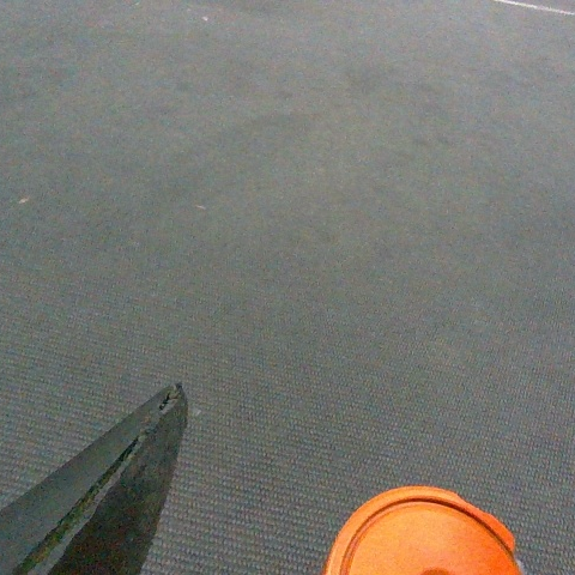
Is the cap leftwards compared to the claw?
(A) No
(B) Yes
(A)
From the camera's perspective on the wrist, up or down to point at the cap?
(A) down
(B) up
(A)
